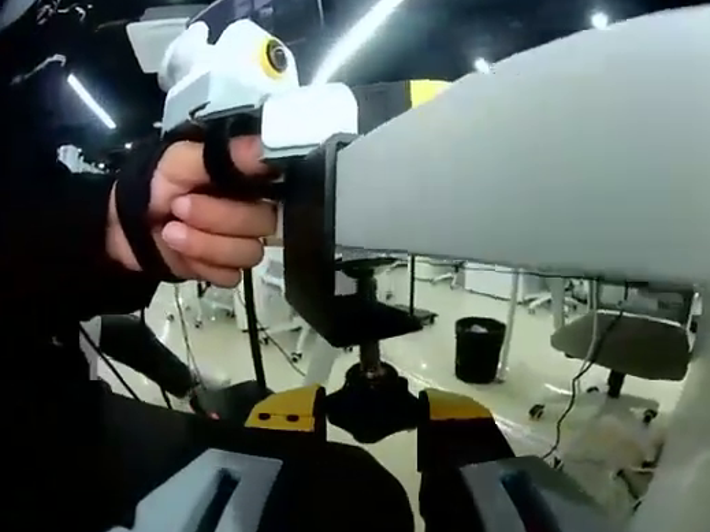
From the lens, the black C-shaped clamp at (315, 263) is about 7.5 cm away.
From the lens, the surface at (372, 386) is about 9.3 cm away.
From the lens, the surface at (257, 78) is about 11.1 cm away.
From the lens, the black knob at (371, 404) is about 9.1 cm away.
